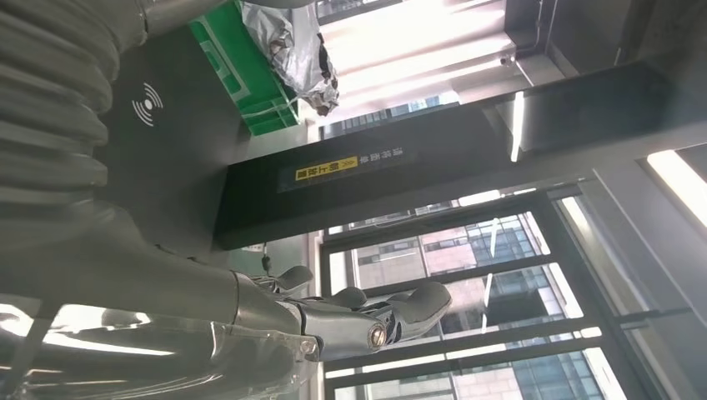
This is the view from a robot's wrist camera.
Pick the farther one: the platform near x=159, y=107 or the point at x=401, y=126. Tell me briefly.
I think the point at x=401, y=126.
The point at x=423, y=358: less than 2 m from camera? Write 1 for yes and 0 for no.
0
Would the point at x=433, y=43 be more than 6 m from the camera in this shot? Write 1 for yes and 0 for no.
0
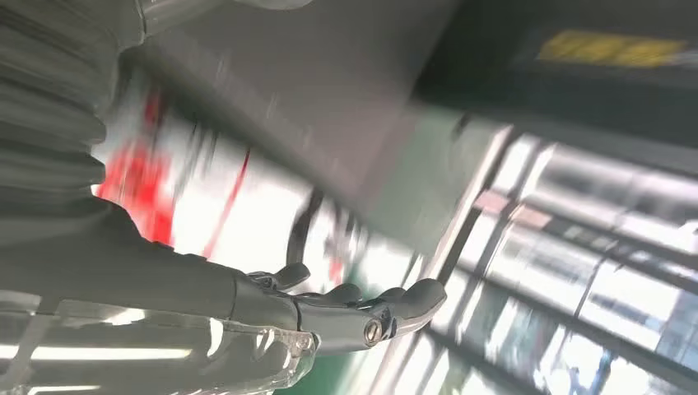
Pick the farther one: the point at x=404, y=20 or the point at x=463, y=53. Tell me briefly.
I think the point at x=463, y=53.
The point at x=430, y=45: less than 0.61 m from camera? Write 1 for yes and 0 for no.
1
Would the point at x=267, y=49 be more than 0.3 m from the camera in this shot? Write 1 for yes and 0 for no.
0
